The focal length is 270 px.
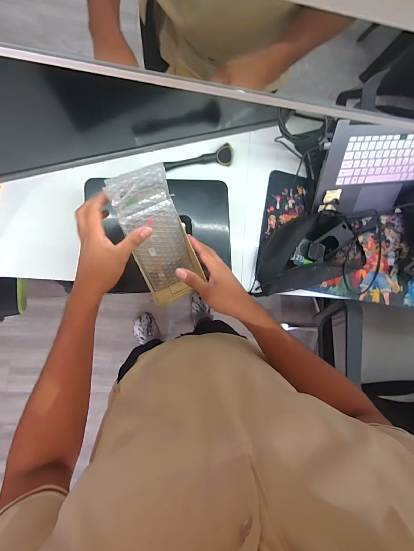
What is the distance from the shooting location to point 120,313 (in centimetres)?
135.6

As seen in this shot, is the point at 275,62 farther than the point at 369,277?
No

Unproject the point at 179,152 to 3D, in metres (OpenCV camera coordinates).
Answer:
(-0.070, -0.308, 0.670)

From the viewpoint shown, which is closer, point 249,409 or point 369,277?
point 249,409

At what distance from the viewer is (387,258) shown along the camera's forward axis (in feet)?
2.476

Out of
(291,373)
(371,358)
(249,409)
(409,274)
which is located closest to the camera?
(249,409)

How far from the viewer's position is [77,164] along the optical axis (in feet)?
2.260

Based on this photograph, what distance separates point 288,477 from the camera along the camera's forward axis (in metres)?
0.199

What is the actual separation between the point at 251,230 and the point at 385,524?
59.8 centimetres

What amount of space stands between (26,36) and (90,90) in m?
1.453

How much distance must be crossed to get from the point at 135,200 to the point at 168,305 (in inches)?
39.85

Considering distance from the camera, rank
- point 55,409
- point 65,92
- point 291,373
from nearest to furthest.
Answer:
1. point 55,409
2. point 291,373
3. point 65,92

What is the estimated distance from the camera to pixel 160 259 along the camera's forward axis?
0.501m

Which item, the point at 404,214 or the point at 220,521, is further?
the point at 404,214

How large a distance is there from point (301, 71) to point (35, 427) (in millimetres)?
1924

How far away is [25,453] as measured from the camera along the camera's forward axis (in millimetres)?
331

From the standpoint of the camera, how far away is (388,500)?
19.1cm

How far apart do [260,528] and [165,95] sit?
2.424 ft

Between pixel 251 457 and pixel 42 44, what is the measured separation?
2.168 meters

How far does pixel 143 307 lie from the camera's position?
1371 mm

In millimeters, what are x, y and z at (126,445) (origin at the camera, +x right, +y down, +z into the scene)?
(-73, 154, 244)

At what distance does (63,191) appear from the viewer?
0.699 meters

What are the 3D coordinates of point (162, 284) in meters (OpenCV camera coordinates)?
(-0.090, 0.018, 0.543)
